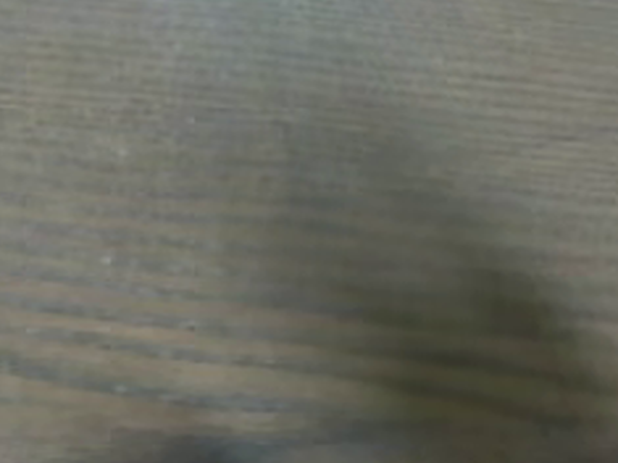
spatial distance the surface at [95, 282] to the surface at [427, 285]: 0.08 m
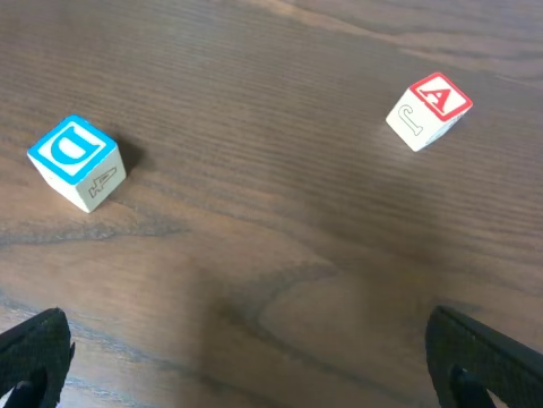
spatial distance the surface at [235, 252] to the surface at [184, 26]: 0.16 m
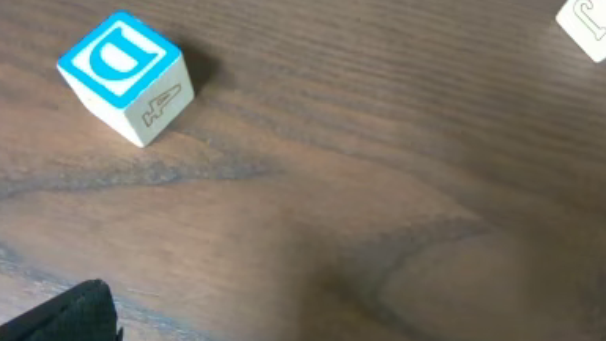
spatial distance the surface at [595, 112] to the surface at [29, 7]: 0.24 m
